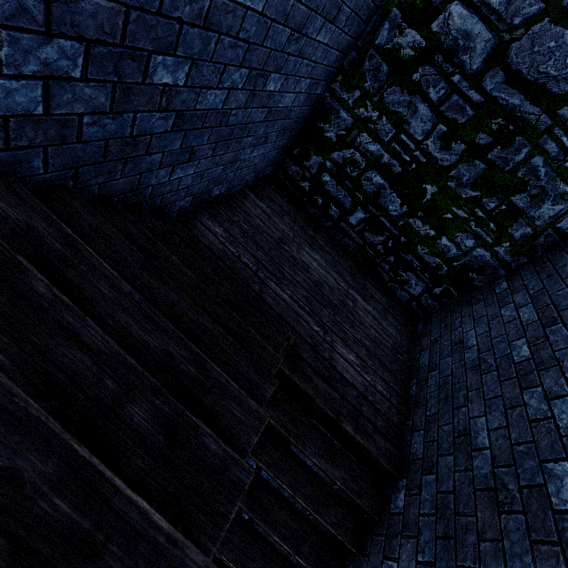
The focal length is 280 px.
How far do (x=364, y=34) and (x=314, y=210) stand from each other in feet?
8.40

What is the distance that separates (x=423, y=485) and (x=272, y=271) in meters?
2.96

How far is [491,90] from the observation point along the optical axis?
3557 mm

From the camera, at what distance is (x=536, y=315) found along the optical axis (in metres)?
3.42

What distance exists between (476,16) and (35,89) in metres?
4.52

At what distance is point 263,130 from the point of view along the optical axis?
11.9ft

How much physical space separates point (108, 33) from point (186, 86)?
2.32ft

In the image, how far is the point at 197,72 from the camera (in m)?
2.04

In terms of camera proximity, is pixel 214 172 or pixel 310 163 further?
pixel 310 163

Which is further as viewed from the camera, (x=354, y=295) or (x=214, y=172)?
(x=354, y=295)

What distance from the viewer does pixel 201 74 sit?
6.88 feet

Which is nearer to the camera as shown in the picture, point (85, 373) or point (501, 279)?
point (85, 373)

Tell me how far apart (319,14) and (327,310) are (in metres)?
3.31

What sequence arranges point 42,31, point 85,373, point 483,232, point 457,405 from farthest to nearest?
point 483,232, point 457,405, point 42,31, point 85,373

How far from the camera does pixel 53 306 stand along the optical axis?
1.12 metres

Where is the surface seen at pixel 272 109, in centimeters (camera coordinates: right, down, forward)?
(-14, -209, 340)

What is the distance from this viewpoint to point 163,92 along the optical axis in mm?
1941

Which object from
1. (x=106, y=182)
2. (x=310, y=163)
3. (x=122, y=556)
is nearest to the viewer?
(x=122, y=556)

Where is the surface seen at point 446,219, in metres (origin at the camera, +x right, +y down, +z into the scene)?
(2.57, -1.01, 4.48)

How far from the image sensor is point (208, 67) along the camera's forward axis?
2090 millimetres

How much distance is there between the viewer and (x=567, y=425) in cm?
234

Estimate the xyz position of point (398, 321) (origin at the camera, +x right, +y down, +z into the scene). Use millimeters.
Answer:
(2042, 675, 5086)

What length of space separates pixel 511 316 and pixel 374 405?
7.02ft
